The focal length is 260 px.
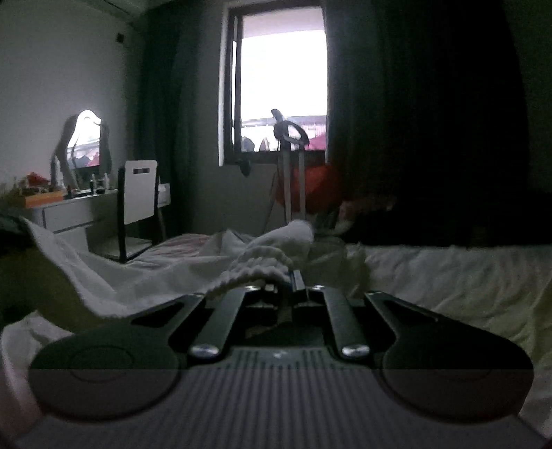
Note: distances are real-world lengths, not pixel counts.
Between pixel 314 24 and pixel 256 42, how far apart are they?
485mm

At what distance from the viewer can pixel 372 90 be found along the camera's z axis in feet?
4.357

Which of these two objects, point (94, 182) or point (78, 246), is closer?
point (78, 246)

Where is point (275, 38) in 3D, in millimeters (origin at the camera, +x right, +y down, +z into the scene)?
(-14, -1470, 1655)

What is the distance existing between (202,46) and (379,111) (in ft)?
4.825

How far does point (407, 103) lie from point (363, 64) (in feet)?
1.201

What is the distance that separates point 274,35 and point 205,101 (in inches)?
30.49

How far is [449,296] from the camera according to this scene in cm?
38.7

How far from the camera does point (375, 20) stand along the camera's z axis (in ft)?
3.903

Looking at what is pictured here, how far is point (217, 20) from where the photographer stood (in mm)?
1574

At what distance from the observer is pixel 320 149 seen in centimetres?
164.3

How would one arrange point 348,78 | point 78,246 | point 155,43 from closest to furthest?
point 78,246 → point 348,78 → point 155,43

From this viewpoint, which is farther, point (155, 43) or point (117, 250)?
point (155, 43)

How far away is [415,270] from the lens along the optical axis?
0.507m

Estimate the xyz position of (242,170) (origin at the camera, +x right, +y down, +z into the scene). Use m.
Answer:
(-0.244, -0.389, 1.825)

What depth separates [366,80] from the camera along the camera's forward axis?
52.20 inches

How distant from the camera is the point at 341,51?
1336 mm
